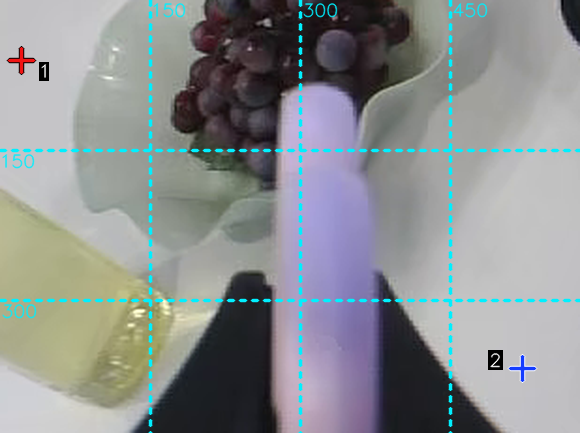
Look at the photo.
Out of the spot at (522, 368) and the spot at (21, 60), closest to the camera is the spot at (522, 368).
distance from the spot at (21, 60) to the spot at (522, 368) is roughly 45.0 cm
